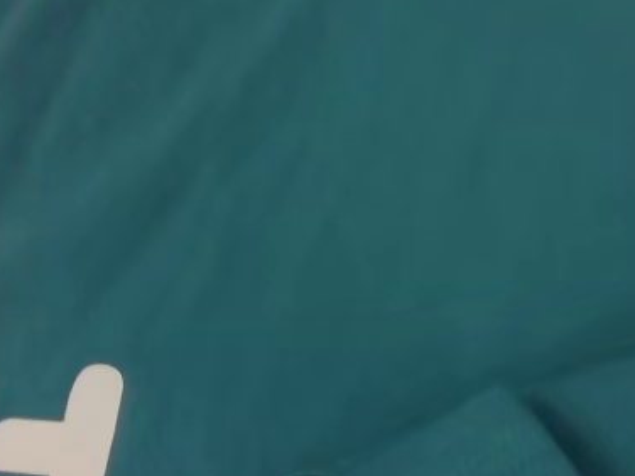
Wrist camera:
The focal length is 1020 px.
Checking: how far is the lettering at (26, 448) from my camera right now in cm?
=> 24.5 cm
From where this photo was taken, how far away is pixel (66, 36) in cm?
=> 30.8 cm
How far is the lettering at (26, 448) from pixel (238, 311) in cm?
=> 5.8 cm
What's the straight distance from pixel (7, 318) over to pixel (309, 22) in cm?
=> 11.7 cm
Is the separation between pixel (105, 475) and the camera under 56 cm? Answer yes or no.
=> Yes
Determine whether pixel (7, 318) is positioned at a distance of less than 43 cm from the camera. Answer yes or no.
=> Yes
